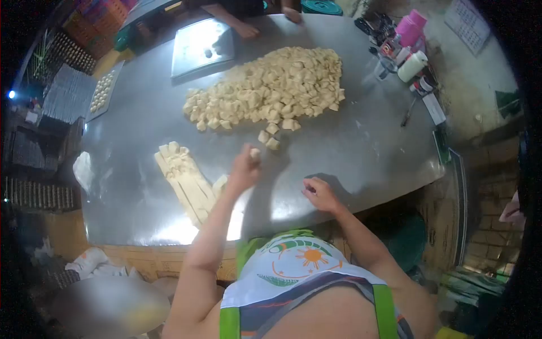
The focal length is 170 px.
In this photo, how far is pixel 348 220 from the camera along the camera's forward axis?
17.79 inches

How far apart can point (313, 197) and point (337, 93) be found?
0.453 m

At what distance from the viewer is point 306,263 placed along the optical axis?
0.298m

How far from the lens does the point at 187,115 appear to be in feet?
2.176

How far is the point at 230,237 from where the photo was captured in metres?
0.678

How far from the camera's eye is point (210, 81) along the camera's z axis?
2.217 feet

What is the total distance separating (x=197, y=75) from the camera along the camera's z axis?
2.265 feet

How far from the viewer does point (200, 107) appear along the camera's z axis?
637 millimetres

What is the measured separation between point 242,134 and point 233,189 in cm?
29.3

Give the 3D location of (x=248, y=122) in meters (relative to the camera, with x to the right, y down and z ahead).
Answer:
(-0.068, -0.195, 0.657)

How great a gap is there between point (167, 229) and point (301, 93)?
0.752 meters

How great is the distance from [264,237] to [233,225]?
0.200 metres

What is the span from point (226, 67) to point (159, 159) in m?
0.510

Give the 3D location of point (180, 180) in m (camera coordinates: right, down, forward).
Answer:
(-0.329, 0.031, 0.610)

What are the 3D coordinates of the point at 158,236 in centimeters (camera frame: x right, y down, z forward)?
(-46.0, 27.6, 60.6)

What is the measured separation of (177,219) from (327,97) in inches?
30.21

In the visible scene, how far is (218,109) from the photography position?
61.9cm

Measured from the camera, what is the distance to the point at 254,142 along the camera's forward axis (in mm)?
625
